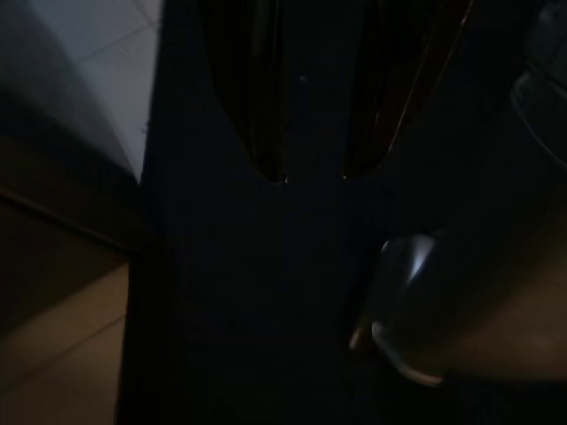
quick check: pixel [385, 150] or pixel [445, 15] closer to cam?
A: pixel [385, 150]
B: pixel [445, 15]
B: pixel [445, 15]
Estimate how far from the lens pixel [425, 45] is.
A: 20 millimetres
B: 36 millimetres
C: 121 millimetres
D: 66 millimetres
D: 66 millimetres
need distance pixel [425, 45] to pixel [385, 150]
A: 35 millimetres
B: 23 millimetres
B: 23 millimetres
